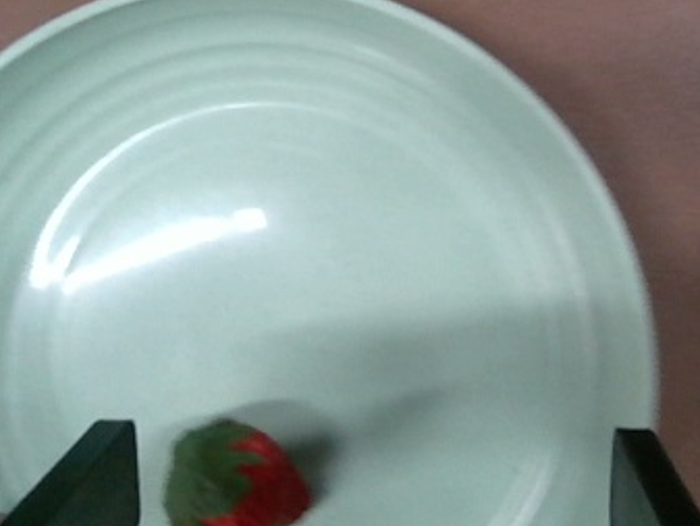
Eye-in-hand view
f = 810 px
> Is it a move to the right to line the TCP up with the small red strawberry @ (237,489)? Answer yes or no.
No
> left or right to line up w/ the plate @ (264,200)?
left
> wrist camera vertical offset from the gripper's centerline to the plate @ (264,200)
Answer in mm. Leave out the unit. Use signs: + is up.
49
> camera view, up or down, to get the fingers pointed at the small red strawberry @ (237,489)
down
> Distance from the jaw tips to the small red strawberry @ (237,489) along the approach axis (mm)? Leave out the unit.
23
